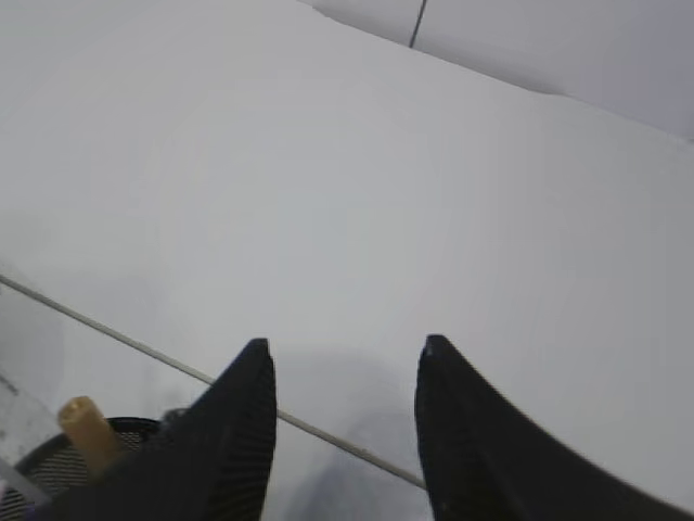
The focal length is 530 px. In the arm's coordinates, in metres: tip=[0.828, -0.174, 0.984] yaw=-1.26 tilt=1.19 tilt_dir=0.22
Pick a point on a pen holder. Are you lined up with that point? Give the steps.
Pen holder: pixel (54, 461)
Spot straight below the gripper: below the image
Offset right in the image ≈ -0.083 m
Offset up in the image ≈ 0.013 m
Image right, in the arm's axes = (cos(yaw), sin(yaw)) = (cos(-1.26), sin(-1.26)) = (0.306, -0.952)
Image up, in the arm's axes = (-sin(yaw), cos(yaw)) = (0.952, 0.306)
Move = offset right × image right + offset up × image up = -0.083 × (0.306, -0.952) + 0.013 × (0.952, 0.306) = (-0.013, 0.083) m
Target = tip + move = (0.828, -0.174) + (-0.013, 0.083) = (0.815, -0.091) m
Length of the move = √((-0.013)² + 0.083²) = 0.084 m
Lined up (within 0.02 m)? 0.084 ≥ 0.02, so no
